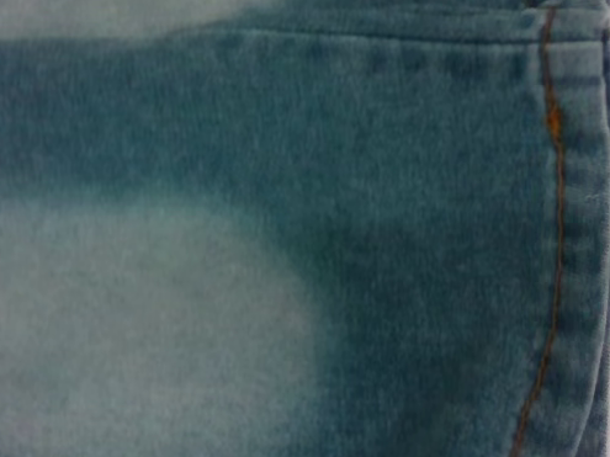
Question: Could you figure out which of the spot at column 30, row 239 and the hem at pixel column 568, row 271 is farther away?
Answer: spot at column 30, row 239

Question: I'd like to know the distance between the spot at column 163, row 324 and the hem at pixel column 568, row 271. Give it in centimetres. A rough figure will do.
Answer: 12

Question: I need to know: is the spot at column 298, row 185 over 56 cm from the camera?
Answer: no

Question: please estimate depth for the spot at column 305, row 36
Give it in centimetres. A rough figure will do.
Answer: 25

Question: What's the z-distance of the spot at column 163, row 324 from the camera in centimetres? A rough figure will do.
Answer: 24

